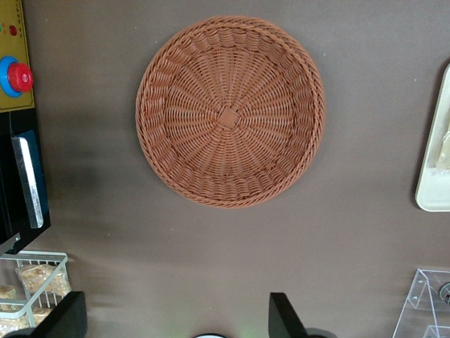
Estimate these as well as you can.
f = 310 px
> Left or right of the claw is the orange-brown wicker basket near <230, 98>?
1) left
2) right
2
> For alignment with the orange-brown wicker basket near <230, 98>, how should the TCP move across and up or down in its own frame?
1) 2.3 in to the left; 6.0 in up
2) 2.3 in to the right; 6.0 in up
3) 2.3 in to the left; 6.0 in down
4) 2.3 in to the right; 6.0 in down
2
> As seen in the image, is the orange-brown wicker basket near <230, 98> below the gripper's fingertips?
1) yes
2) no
2
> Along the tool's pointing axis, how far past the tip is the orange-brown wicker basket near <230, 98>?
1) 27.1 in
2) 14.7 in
2
